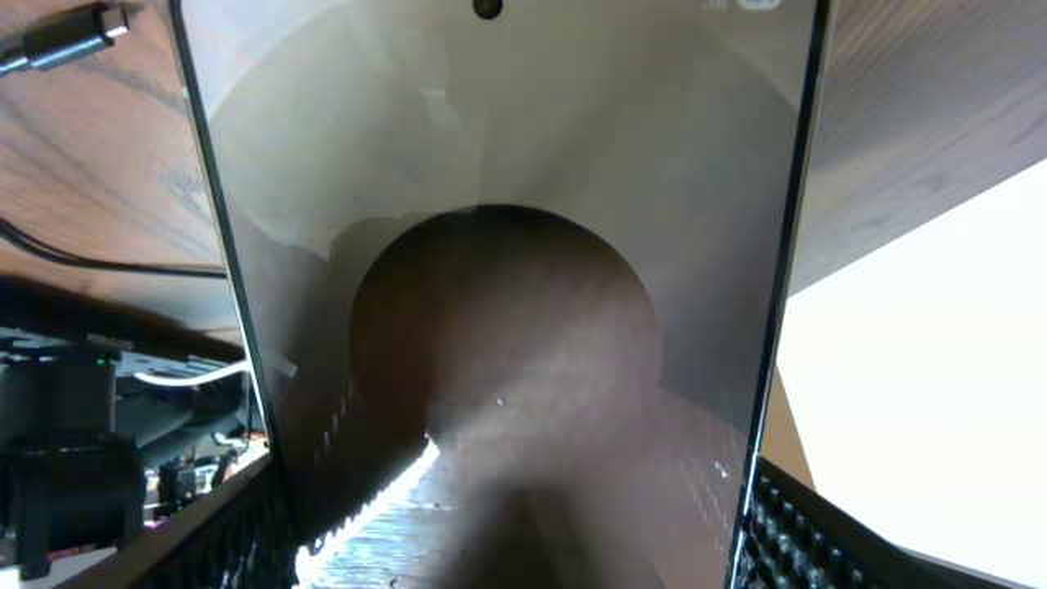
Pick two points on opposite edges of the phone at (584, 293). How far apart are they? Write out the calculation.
True size: about 8.8 cm
Endpoints: (234, 293), (784, 293)
Apparent size = 784 - 234 = 550 px
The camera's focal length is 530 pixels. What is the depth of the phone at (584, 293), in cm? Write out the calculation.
Depth = focal length * true size / apparent size = 530 * 8.8 / 550 = 8.5 cm
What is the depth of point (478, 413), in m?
0.091
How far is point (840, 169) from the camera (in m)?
0.365
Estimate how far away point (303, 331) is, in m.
0.086
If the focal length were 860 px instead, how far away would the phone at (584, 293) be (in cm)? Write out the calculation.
Depth = focal length * true size / apparent size = 860 * 8.8 / 550 = 13.8 cm
